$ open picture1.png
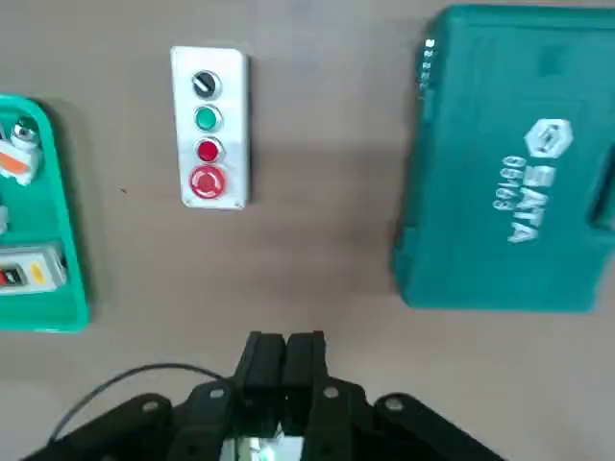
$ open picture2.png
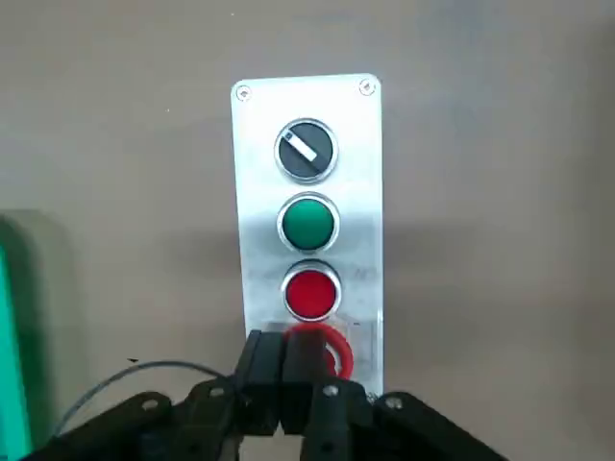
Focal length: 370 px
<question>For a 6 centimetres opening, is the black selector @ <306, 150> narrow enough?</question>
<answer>Yes.</answer>
